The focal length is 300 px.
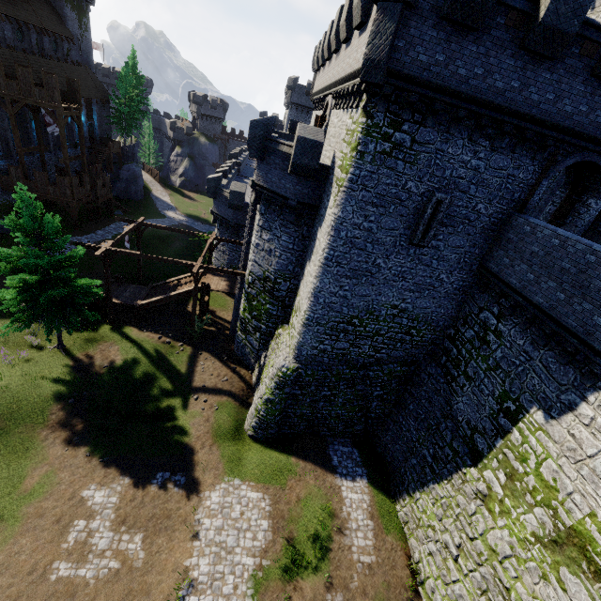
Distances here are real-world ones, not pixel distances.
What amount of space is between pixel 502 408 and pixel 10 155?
1776 inches

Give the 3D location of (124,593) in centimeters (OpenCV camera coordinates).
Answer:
(-711, 1182, 1214)

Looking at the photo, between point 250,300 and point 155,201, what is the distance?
42.1m

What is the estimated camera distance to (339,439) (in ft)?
64.2

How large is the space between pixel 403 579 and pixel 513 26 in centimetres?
2246

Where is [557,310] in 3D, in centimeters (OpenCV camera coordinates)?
(923, 35, 1080)

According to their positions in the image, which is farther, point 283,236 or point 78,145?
point 78,145

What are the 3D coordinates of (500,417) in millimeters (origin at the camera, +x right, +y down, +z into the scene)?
(8550, 5009, 12875)

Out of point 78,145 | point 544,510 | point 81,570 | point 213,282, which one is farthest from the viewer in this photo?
point 78,145

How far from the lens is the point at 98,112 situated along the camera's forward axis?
4344 centimetres

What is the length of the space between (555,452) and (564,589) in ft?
13.3

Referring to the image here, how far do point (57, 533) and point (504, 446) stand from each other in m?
19.7

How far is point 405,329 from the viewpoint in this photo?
55.3 feet

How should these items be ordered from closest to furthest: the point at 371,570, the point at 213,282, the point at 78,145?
the point at 371,570 < the point at 213,282 < the point at 78,145

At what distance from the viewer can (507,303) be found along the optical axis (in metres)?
13.5

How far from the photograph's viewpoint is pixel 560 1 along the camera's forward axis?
30.0 feet

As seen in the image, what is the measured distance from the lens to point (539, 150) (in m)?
12.2

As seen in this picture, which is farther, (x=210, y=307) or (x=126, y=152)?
(x=126, y=152)

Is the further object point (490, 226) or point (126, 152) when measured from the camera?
point (126, 152)

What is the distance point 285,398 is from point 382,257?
9.88 meters

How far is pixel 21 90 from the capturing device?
81.4 feet

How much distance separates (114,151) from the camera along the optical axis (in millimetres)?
43219

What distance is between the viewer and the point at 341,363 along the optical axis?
1794 cm
